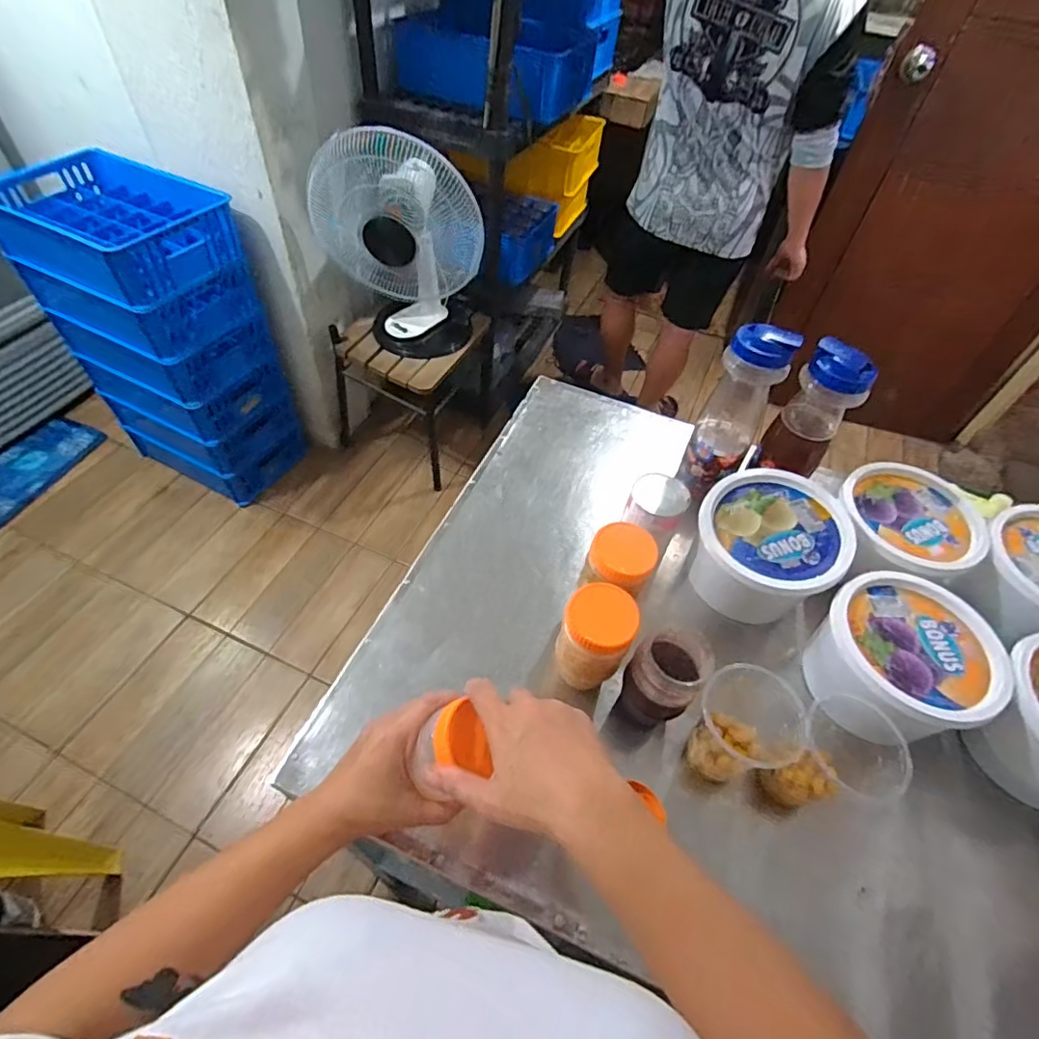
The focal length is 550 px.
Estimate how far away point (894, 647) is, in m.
0.570
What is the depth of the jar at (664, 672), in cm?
58.5
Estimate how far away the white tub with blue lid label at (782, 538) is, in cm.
70.0
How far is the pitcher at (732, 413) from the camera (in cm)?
74.8
